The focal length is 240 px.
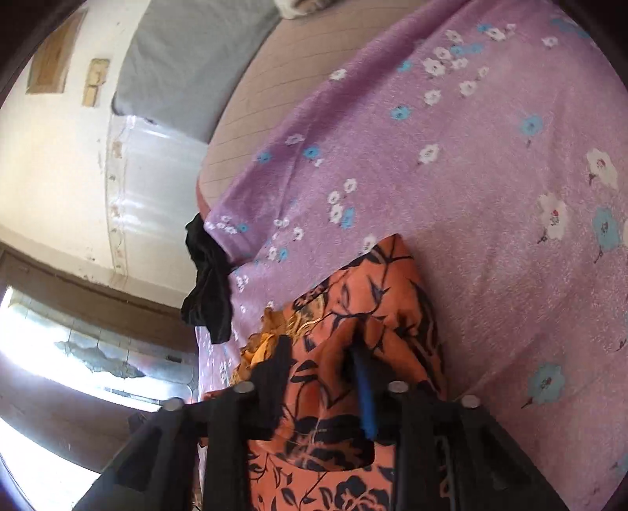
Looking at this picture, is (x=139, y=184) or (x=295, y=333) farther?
(x=139, y=184)

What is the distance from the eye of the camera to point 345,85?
0.738 ft

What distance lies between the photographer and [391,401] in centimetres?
7.5

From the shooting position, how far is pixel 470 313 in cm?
12.0

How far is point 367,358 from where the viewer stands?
0.325 feet

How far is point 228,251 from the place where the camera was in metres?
0.526

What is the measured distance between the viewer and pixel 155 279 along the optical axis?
109.5 cm

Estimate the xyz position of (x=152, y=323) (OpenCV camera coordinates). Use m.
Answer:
(-0.881, 0.247, 1.041)

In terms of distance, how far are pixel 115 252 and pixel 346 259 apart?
3.982ft

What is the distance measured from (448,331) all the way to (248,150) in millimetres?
370

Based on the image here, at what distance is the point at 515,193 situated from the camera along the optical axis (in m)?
0.104

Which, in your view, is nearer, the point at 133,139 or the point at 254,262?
the point at 254,262

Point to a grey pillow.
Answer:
(188, 67)

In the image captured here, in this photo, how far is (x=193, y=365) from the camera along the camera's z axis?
1.081m

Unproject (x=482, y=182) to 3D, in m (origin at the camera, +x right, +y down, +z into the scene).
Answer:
(0.111, -0.064, 0.127)

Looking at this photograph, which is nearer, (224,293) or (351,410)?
(351,410)

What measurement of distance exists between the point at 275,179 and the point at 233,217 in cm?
12.3

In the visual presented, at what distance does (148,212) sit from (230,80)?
2.108 ft
